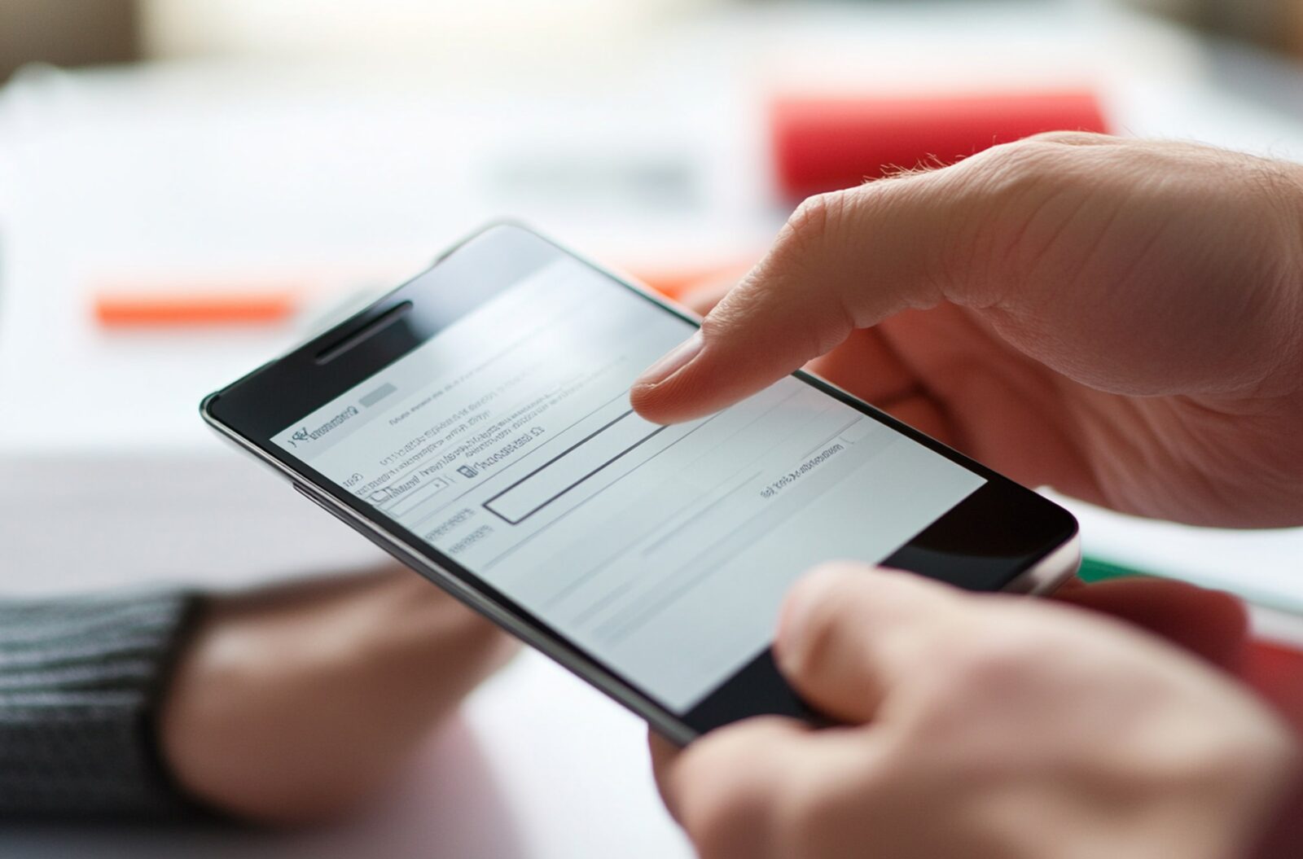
Could you estimate how far the smartphone near (605, 484) is from the camera? 29.0 centimetres
what depth is the spot at (921, 262) at 28.9 centimetres
Checking: how far is the spot at (401, 317) from my camera right now? 31.5 centimetres
what depth is the spot at (1139, 339) at 28.8 centimetres
Can you tell how far the spot at (919, 690) is from the camera? 22.3 centimetres
I'd like to know the distance between the spot at (401, 317) and the smartphone near (605, 484). 5.6 centimetres
